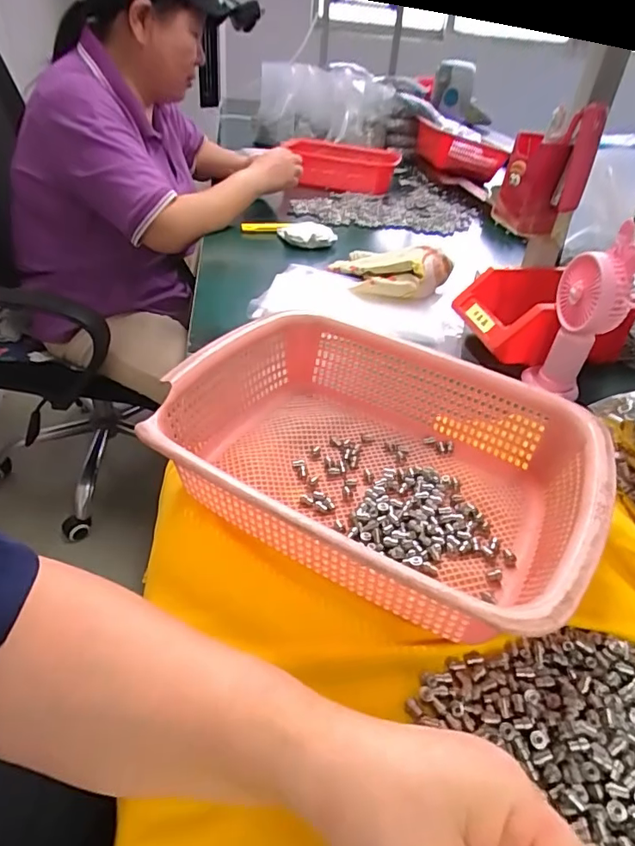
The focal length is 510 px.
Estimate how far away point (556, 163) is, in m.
0.563
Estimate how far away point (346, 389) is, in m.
0.331
